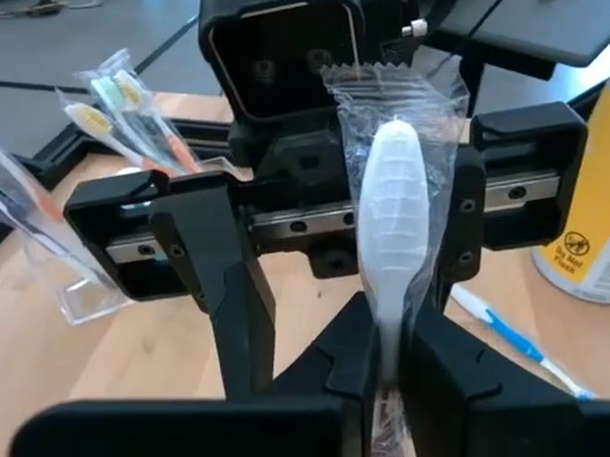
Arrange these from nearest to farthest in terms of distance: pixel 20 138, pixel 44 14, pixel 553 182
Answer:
pixel 553 182 < pixel 20 138 < pixel 44 14

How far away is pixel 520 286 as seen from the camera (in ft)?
1.34

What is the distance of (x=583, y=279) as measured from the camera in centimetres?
37.8

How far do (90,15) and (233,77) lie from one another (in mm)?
4309

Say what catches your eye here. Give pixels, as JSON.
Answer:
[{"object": "clear-wrapped white toothbrush", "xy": [388, 186]}]

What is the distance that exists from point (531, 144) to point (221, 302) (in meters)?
0.12

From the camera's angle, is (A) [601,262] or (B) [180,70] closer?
(A) [601,262]

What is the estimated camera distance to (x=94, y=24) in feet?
11.64

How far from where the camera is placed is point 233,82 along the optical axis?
15.0 cm

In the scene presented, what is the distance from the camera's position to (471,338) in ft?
0.25

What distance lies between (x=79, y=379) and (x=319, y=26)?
0.34 m

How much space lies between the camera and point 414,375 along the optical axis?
0.08 metres

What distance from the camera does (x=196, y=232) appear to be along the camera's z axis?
0.14m

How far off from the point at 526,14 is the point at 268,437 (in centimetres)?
99.2

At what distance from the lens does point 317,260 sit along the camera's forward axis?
6.99 inches

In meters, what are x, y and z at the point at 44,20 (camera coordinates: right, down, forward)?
(-2.058, -1.653, 3.613)

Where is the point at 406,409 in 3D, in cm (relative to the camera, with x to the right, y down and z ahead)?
(2.2, 3.8, 9.0)

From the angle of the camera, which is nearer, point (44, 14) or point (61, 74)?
point (61, 74)
